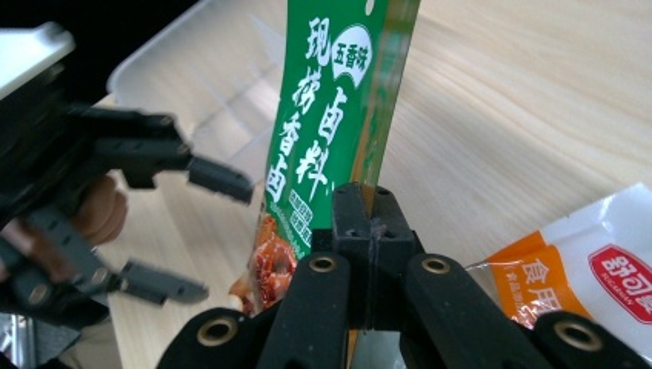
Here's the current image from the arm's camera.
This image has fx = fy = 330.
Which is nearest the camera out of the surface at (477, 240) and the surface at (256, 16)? The surface at (477, 240)
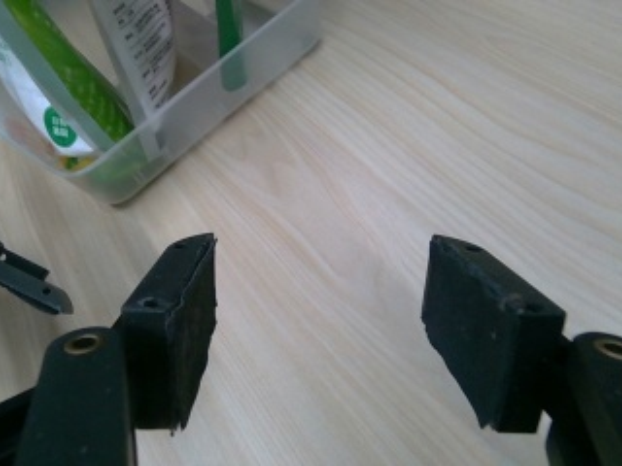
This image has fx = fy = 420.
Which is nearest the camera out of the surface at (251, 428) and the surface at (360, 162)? The surface at (251, 428)
